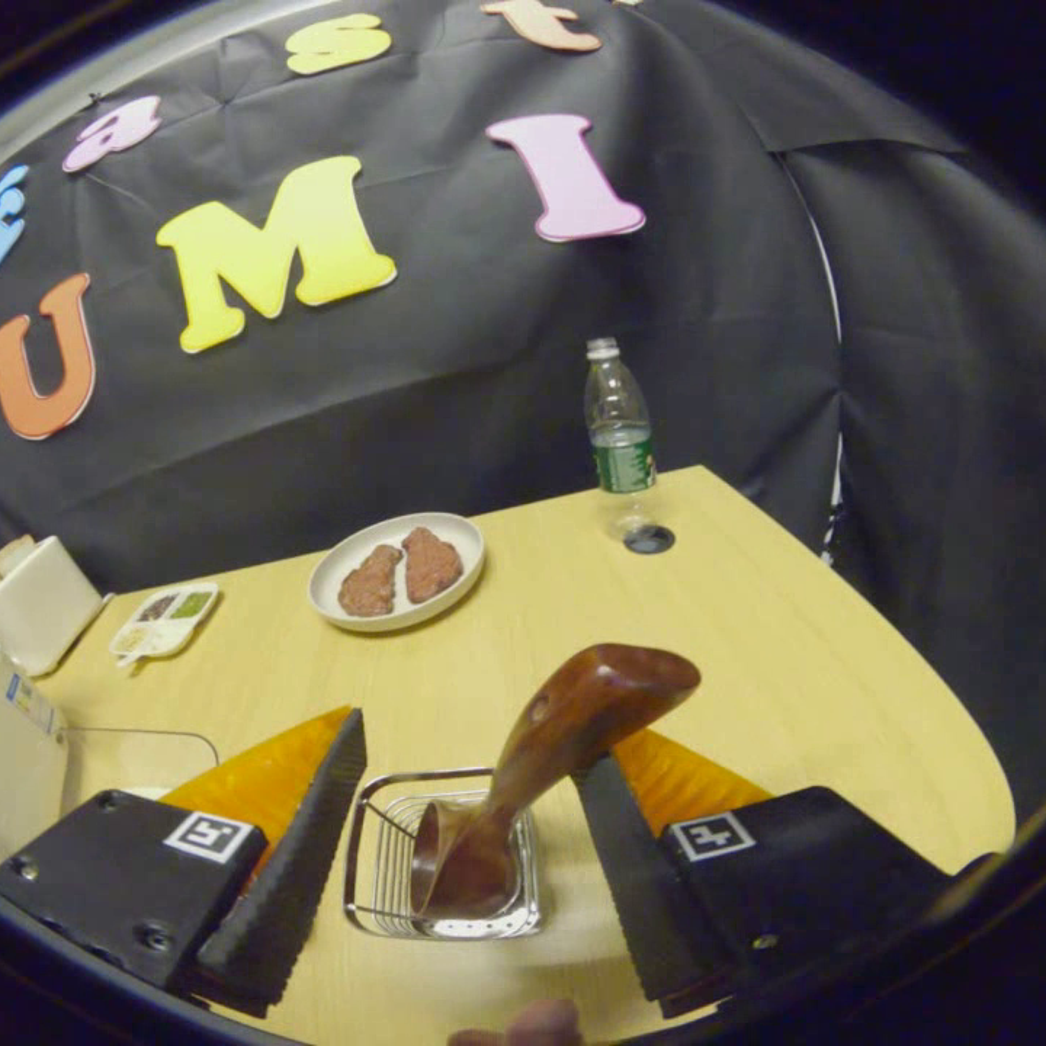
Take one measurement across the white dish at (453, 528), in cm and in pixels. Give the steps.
Physical size ≈ 20.2 cm
Opposite edges: (311, 602), (482, 545)
Size in pixels = √((482 - 311)² + (602 - 545)²) = 180 px
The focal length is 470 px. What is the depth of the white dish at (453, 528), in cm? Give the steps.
Depth = focal length · physical size / size in pixels = 470 · 20.2 / 180 = 52.7 cm
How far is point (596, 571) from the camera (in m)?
0.43
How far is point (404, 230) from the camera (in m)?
0.54
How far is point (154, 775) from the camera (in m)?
0.30
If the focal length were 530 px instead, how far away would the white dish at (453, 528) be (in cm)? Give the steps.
Depth = focal length · physical size / size in pixels = 530 · 20.2 / 180 = 59.5 cm
